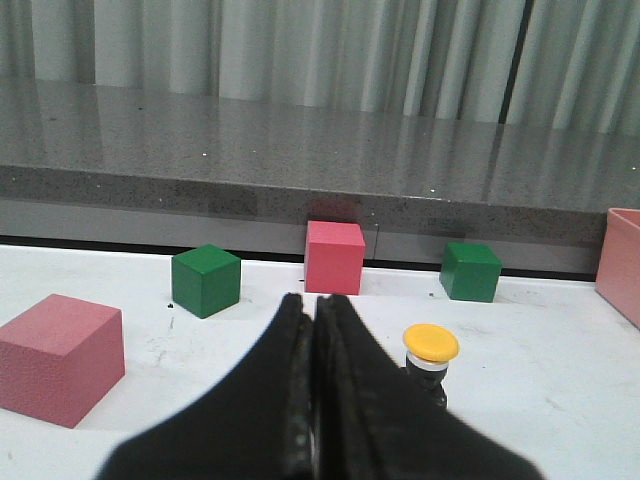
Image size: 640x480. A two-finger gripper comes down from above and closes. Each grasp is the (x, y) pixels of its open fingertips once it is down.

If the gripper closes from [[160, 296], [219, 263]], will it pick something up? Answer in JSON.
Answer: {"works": true}

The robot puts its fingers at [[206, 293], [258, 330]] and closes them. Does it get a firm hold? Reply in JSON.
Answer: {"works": false, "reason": "finger_hits_object"}

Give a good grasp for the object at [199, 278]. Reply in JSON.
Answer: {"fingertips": [[158, 290], [251, 282]]}

